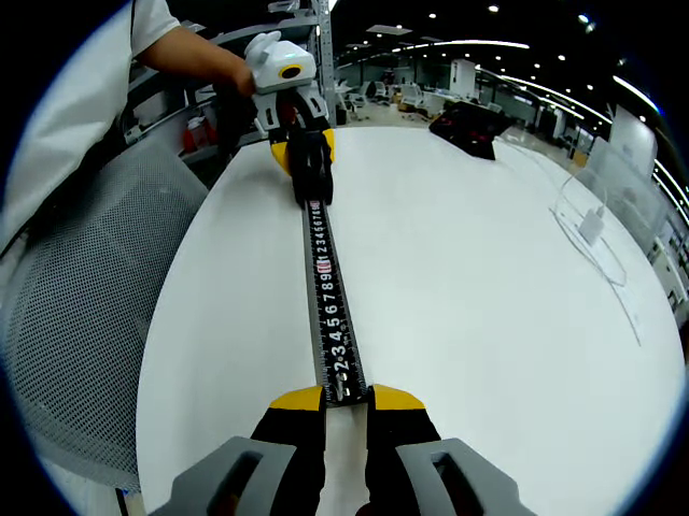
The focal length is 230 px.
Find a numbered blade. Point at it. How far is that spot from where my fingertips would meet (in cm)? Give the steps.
Where the fingertips would meet: pixel (354, 376), depth ≈ 12.5 cm
Numbered blade: pixel (338, 364), depth ≈ 12.4 cm
Ahead = object depth - fingertip depth = 12.4 - 12.5 = -0.1 cm
Right of the fingertips ≈ -1.0 cm
Down from the fingertips ≈ -0.8 cm
Straight-line distance = √(ahead² + right² + down²) = √((-0.1)² + (-1.0)² + (-0.8)²) = 1.3 cm
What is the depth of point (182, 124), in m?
0.839
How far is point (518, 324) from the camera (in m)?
0.148
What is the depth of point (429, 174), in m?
0.301
